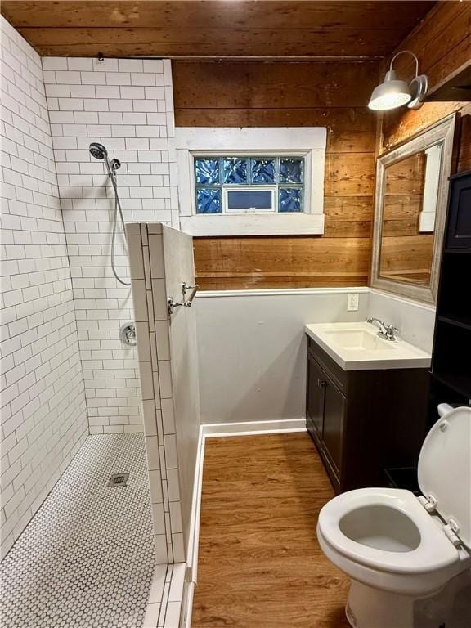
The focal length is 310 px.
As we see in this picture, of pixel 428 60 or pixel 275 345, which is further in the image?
pixel 275 345

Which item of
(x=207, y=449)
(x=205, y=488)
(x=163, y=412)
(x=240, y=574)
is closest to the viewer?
(x=163, y=412)

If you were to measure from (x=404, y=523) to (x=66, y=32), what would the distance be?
3.00 meters

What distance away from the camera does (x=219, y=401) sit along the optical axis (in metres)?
2.43

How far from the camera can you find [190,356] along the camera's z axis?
184 cm

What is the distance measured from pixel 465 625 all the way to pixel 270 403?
4.94ft

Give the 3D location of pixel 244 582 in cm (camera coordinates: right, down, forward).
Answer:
(4, 122, 140)

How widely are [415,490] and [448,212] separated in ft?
4.41

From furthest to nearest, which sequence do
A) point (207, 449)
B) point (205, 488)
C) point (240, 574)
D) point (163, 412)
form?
point (207, 449), point (205, 488), point (240, 574), point (163, 412)

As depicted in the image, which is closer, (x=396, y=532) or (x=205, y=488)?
(x=396, y=532)

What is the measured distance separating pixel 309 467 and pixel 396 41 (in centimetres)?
272

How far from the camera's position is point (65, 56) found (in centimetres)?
191

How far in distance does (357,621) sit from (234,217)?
2176 millimetres

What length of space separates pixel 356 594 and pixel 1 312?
77.7 inches

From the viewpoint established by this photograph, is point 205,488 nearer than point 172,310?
No

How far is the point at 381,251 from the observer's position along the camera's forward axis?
7.06ft

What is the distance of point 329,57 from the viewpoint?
2002 millimetres

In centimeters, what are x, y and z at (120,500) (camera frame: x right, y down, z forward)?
(-66, 108, 178)

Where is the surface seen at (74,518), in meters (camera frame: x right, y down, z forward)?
(-0.88, 1.11, 1.67)

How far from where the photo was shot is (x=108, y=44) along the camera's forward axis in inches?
72.3

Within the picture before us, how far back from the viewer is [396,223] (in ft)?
6.47

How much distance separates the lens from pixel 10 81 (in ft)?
5.38

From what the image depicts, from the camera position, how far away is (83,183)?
6.79 feet
